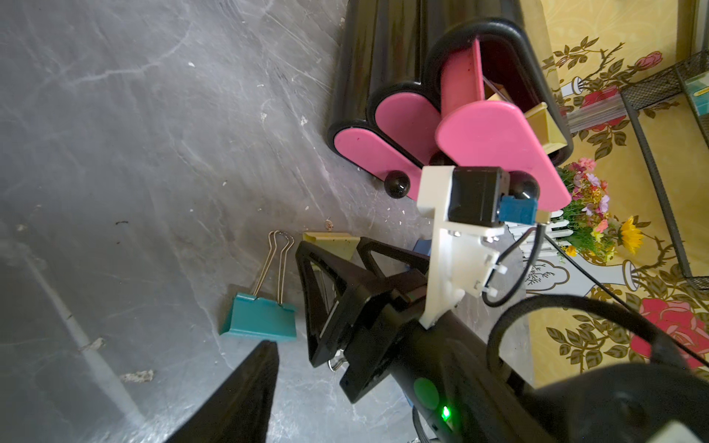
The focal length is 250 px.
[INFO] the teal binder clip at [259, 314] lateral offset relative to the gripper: Left by 7.1 cm
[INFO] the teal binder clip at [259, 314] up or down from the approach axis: Down
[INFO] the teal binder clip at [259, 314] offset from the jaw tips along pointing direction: 6.9 cm
